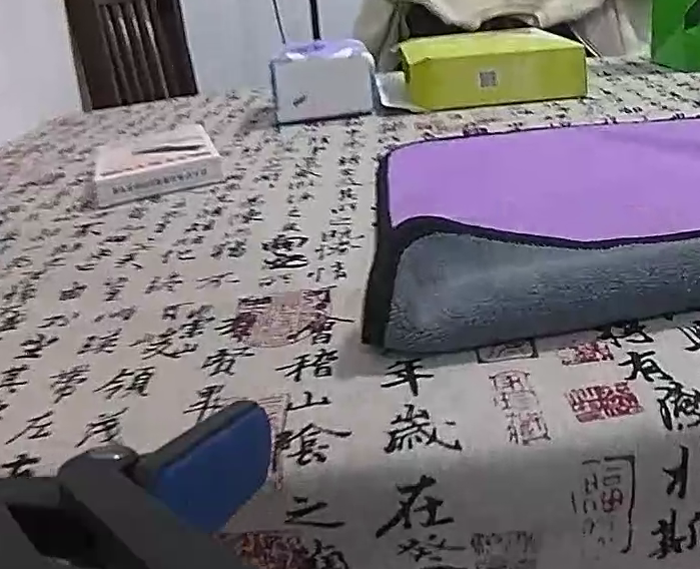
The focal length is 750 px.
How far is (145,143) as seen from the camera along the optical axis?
1.974 feet

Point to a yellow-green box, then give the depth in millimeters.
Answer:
(488, 67), 678 millimeters

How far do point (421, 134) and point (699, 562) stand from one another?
44.8cm

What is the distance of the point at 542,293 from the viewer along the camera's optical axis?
0.910 ft

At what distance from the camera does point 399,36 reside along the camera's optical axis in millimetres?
1597

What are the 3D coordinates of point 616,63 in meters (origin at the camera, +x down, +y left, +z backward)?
(-0.277, -0.329, -0.866)

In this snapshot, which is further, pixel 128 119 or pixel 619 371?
pixel 128 119

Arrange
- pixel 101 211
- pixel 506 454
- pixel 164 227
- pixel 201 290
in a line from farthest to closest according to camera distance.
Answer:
pixel 101 211 → pixel 164 227 → pixel 201 290 → pixel 506 454

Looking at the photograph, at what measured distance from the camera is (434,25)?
156.6cm

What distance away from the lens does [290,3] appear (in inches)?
77.07

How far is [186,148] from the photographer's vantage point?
568mm

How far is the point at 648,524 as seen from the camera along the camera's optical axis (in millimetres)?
229

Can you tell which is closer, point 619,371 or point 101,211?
point 619,371

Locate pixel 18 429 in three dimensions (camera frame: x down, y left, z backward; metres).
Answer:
(0.057, 0.132, -0.270)

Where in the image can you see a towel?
[646, 217]

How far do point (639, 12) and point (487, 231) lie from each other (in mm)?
1493

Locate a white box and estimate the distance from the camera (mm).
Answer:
(156,176), 534 mm

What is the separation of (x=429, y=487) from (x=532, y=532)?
1.53 inches

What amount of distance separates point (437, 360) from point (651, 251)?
3.84 inches

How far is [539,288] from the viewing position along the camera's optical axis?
279 millimetres

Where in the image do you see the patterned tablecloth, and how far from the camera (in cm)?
[133, 346], 32.2 cm
